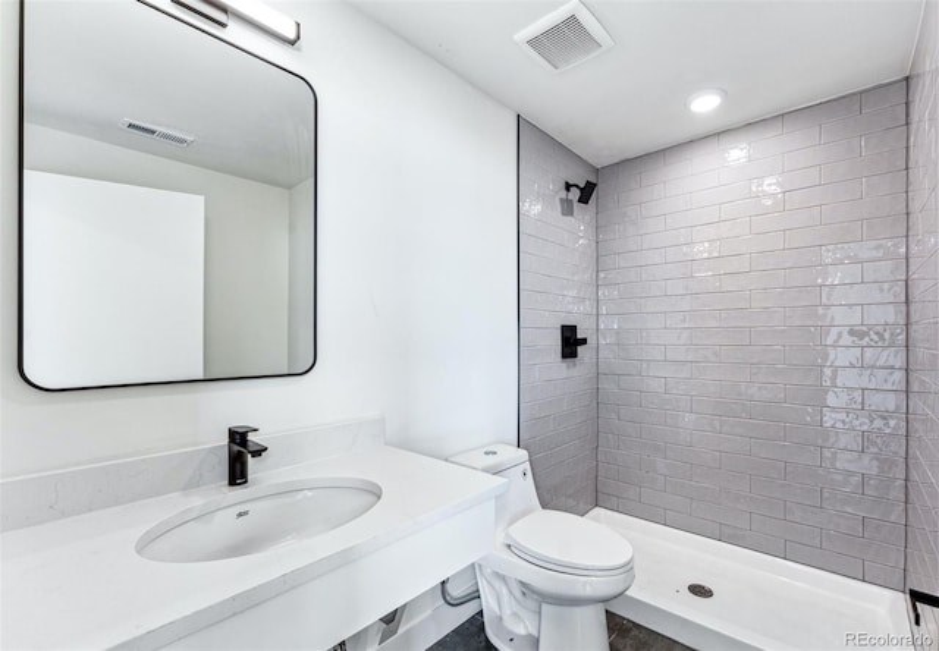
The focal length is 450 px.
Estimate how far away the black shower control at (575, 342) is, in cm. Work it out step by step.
Opposite edges: (573, 324), (573, 359)
Real size ≈ 19.9 cm
Size in the image = 359 - 324 = 35 px
Distance = focal length × real size / size in the image = 450 × 19.9 / 35 = 255.9 cm
